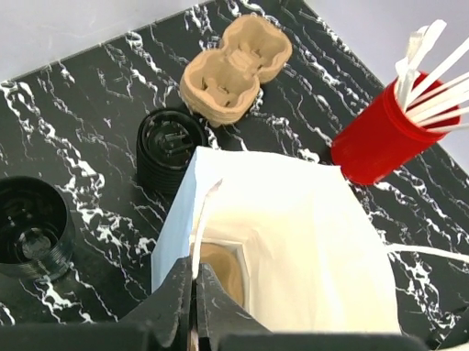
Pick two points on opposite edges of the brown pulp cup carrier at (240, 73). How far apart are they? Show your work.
Real size ≈ 9.7 cm
Edges: (211, 49), (259, 89)
Size in pixels = √((259 - 211)² + (89 - 49)²) = 62 px
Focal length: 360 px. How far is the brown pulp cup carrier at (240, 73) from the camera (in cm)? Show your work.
Depth = focal length × real size / size in pixels = 360 × 9.7 / 62 = 56.3 cm
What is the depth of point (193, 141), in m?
0.468
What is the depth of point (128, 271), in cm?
47.0
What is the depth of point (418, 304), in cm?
55.3
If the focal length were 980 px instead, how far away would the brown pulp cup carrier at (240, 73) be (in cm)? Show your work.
Depth = focal length × real size / size in pixels = 980 × 9.7 / 62 = 153.3 cm
